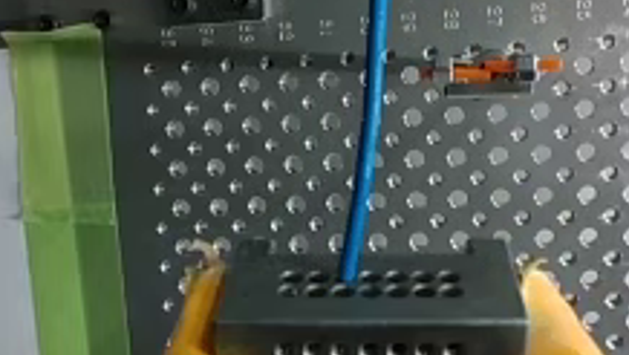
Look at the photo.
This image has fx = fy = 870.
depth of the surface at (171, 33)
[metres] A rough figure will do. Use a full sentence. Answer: The depth of the surface at (171, 33) is 0.43 m.
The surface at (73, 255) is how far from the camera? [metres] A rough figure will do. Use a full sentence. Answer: Seen from the camera, the surface at (73, 255) lies at a depth of 0.46 m.
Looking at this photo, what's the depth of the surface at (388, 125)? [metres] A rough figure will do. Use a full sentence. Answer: From the lens, the surface at (388, 125) is about 0.41 m away.
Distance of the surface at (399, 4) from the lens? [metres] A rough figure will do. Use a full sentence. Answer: The z-distance from the camera to the surface at (399, 4) is 0.41 m.
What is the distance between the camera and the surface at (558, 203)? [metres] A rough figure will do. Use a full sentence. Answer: Seen from the camera, the surface at (558, 203) lies at a depth of 0.40 m.
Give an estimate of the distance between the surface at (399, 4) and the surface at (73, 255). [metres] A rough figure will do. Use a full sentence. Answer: The actual distance between the surface at (399, 4) and the surface at (73, 255) is close to 0.21 m.
